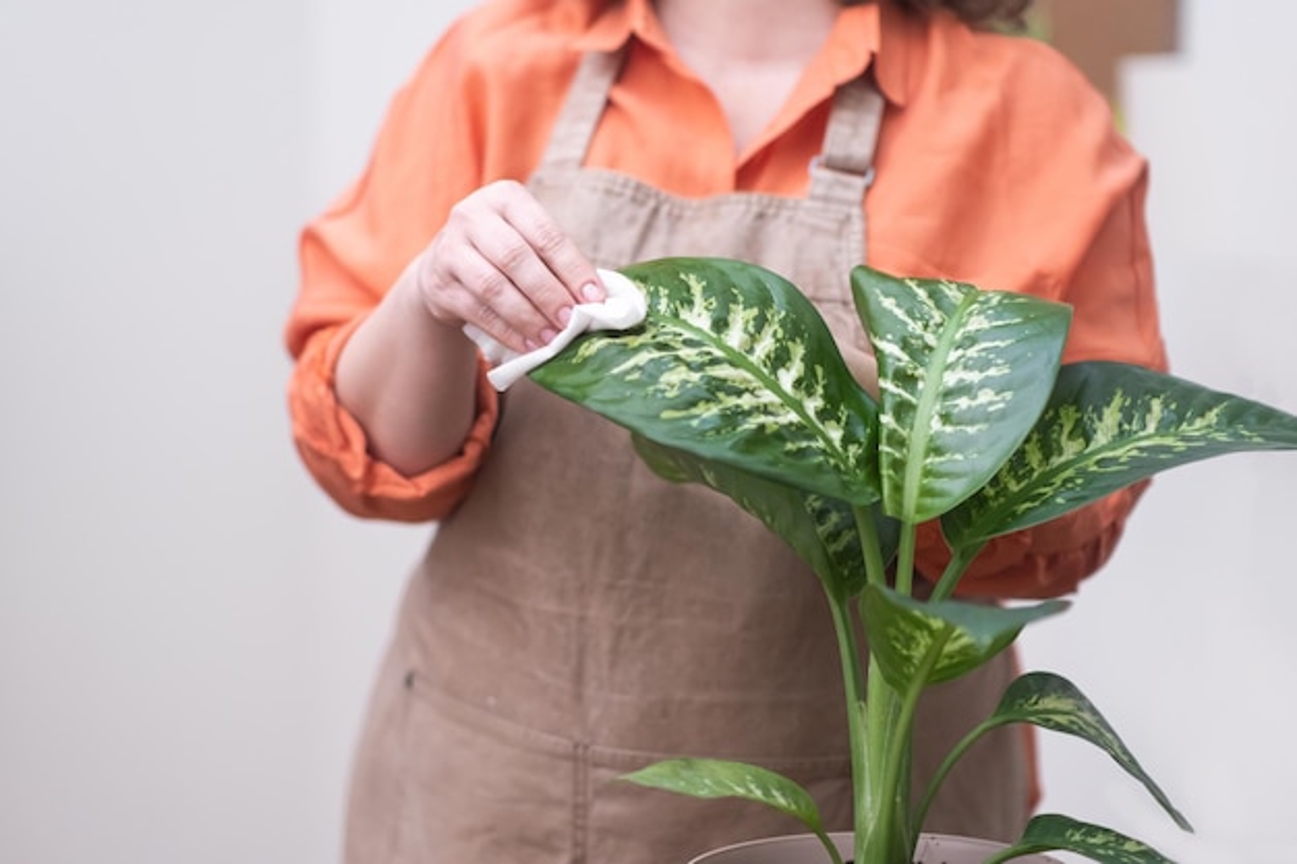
- Can the hand, opened 0.18 meters, get around the green leaf @ (730, 380)?
= Yep
- how wide the apron strap @ (848, 144) is (metres)?
= 0.03
- For this image, determine the depth of the shirt sleeve @ (363, 280). I need it in metres.
= 1.67
- From the camera's point of view, which is nearer: the plant stem @ (947, 769) or the apron strap @ (848, 144)?
= plant stem
